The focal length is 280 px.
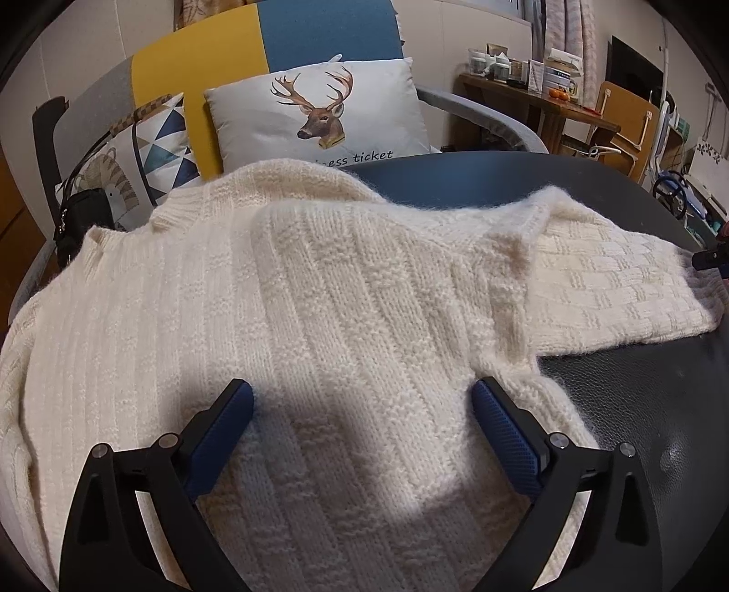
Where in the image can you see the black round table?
[646,410]

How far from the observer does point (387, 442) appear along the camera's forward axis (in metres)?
0.092

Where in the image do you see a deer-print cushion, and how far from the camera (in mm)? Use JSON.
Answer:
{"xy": [318, 119], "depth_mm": 501}

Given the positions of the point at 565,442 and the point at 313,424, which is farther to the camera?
the point at 313,424

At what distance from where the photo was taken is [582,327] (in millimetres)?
119

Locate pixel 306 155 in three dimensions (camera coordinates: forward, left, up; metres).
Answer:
(0.537, 0.112, 0.322)

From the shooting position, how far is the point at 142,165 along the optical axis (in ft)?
1.424

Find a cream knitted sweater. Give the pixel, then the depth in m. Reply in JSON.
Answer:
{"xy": [318, 273], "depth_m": 0.132}

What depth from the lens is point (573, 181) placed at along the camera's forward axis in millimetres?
232

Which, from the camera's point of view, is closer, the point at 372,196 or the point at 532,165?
the point at 372,196

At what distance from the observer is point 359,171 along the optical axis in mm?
246

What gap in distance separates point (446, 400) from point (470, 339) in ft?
0.092

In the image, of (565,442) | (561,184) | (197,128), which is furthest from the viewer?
(197,128)

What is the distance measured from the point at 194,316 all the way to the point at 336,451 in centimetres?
10.3

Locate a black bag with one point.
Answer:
(77, 218)

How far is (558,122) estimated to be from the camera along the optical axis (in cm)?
56.7

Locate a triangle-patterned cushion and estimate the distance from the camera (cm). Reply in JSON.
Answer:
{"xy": [154, 141], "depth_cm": 42.0}

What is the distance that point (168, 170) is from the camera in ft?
1.556

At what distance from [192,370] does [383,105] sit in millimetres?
651

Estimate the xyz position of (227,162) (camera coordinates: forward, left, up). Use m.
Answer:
(0.528, 0.300, 0.322)

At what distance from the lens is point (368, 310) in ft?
0.396

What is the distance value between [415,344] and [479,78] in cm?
115.6
